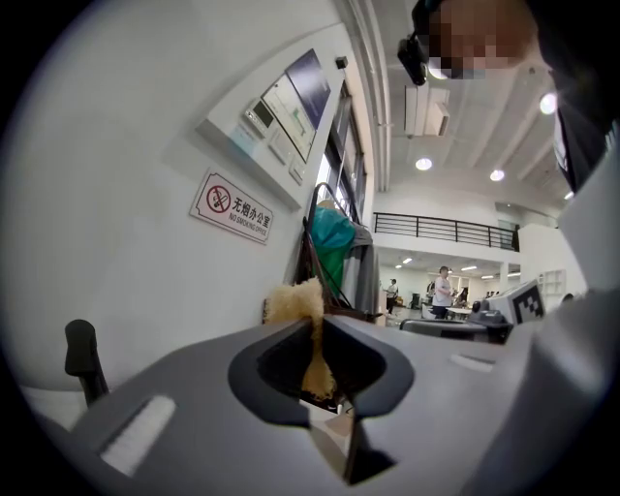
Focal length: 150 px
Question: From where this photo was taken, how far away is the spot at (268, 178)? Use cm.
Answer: Looks like 39.8 cm.

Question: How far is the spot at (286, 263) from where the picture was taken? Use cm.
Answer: 57.6 cm.

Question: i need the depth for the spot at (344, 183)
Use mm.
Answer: Roughly 2145 mm from the viewpoint.

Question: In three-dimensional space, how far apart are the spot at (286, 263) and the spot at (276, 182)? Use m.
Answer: Approximately 0.309 m.

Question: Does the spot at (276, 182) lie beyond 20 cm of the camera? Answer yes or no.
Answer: yes

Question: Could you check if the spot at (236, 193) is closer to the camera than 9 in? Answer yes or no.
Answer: no

